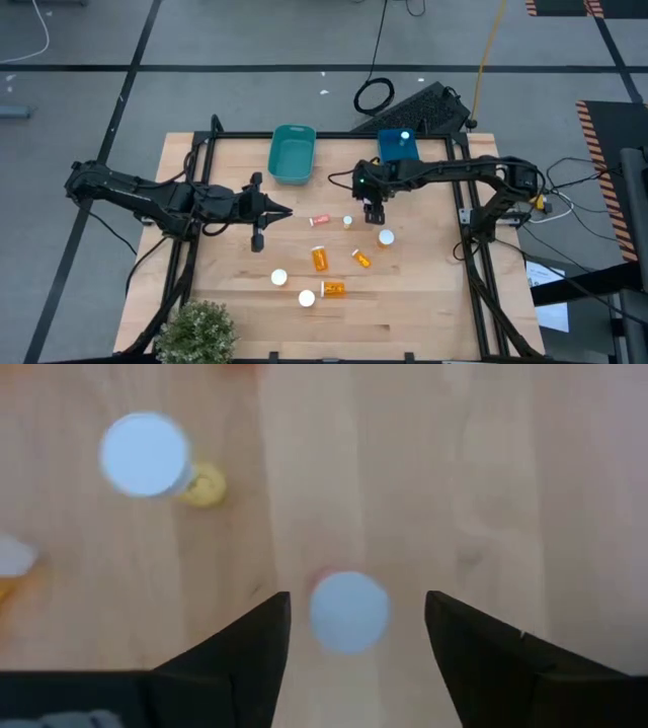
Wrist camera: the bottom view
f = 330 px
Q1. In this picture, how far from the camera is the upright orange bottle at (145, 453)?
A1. I'd say 10.1 centimeters.

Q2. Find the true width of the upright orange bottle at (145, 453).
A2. I'd say 2.7 centimeters.

